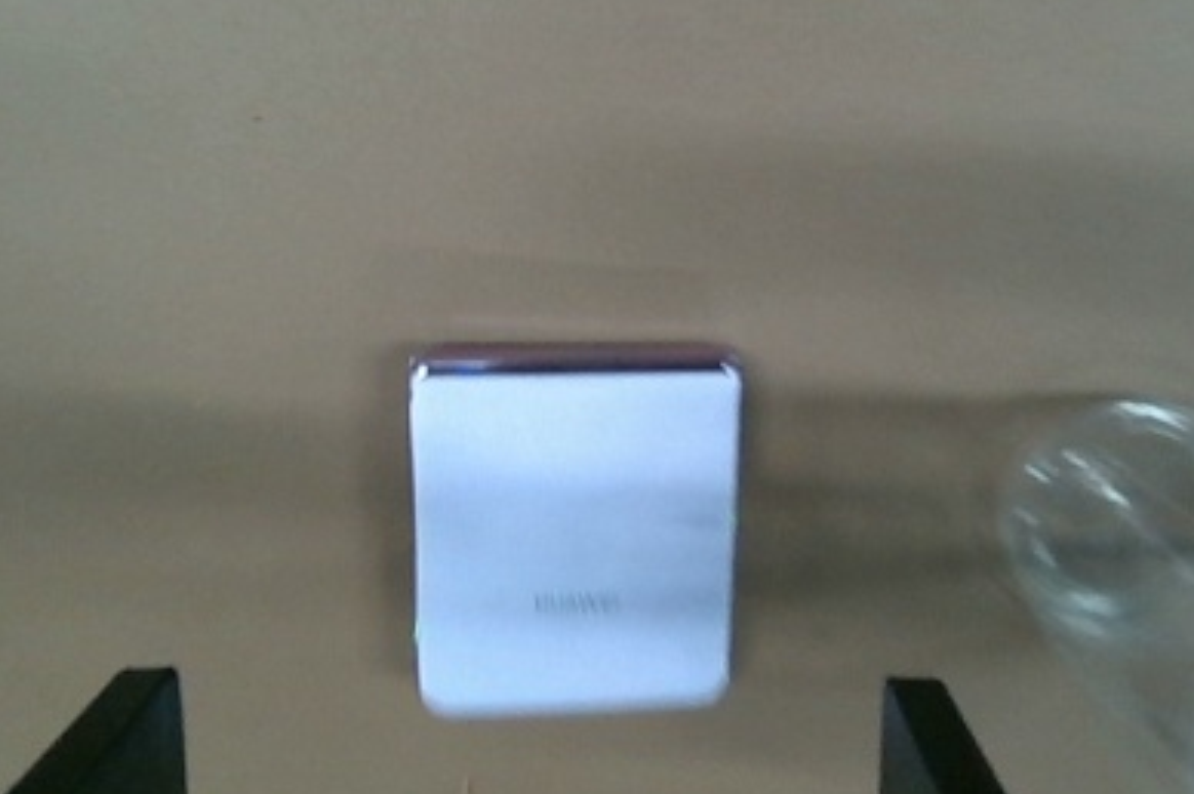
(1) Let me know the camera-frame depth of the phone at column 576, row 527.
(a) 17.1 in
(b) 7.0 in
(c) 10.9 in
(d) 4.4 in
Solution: c
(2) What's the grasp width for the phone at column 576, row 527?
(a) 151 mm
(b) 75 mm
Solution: b
